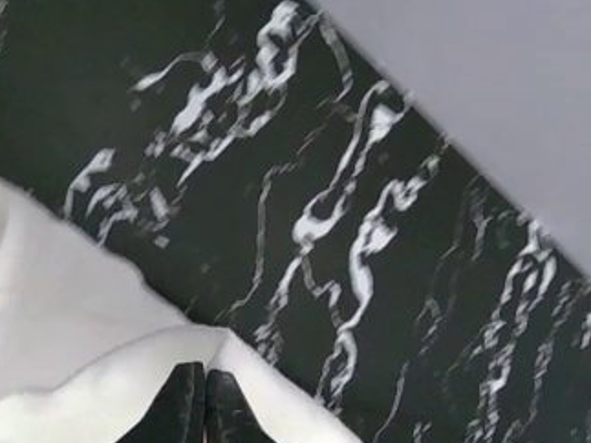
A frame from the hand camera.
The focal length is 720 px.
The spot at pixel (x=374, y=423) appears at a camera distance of 398 mm.
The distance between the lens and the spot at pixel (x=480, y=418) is 455 mm.
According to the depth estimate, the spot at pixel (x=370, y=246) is 399 mm from the camera.
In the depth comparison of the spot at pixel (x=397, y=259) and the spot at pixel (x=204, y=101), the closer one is the spot at pixel (x=204, y=101).
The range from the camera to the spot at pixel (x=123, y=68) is 311 mm.
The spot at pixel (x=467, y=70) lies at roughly 378 mm from the camera.
